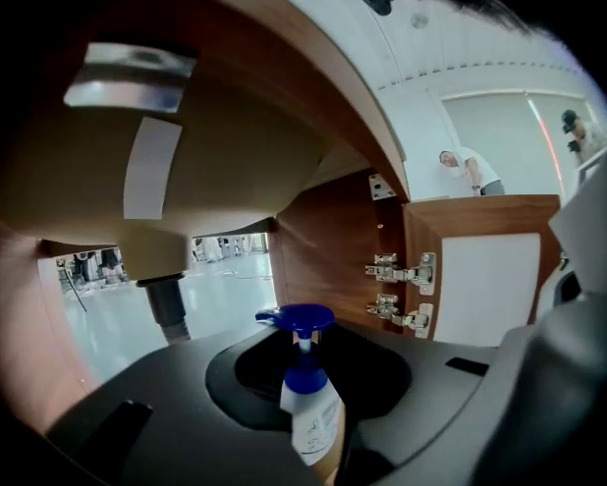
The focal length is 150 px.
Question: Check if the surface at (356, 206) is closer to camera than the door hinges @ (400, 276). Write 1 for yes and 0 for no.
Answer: 0

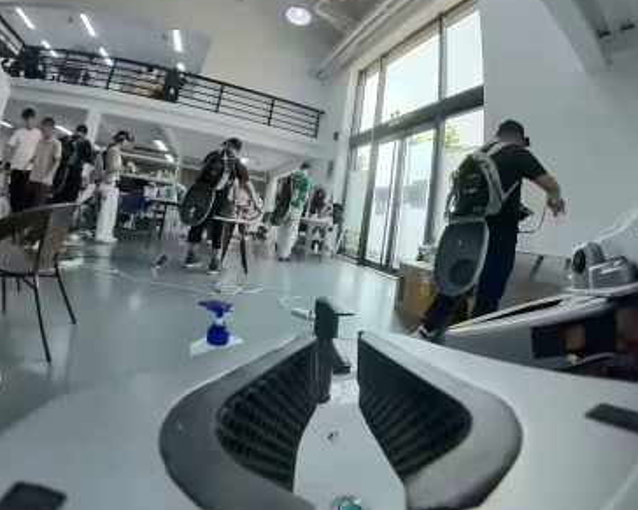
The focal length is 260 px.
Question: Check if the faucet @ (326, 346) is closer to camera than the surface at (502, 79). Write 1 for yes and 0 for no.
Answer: 1

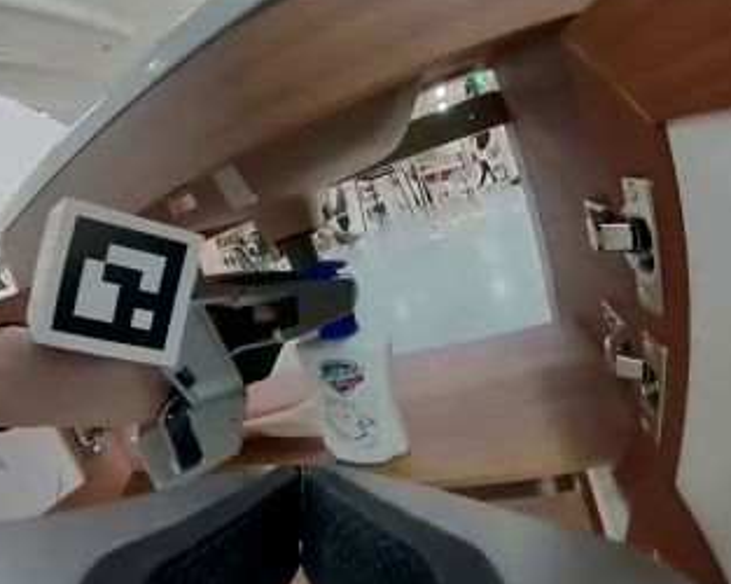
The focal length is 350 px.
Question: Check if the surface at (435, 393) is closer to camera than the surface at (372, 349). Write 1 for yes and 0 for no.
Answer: 0

